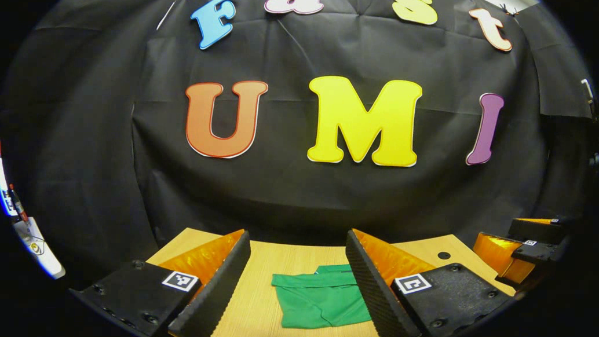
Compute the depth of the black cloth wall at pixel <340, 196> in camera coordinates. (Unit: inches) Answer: 21.7 in
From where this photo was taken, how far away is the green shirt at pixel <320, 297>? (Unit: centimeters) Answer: 35.7 cm
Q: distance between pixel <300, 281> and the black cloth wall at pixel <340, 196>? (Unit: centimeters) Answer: 31.4 cm
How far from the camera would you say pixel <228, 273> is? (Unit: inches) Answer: 3.4 in
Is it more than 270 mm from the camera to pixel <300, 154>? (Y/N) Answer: Y
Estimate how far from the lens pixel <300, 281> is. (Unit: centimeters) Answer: 42.2 cm
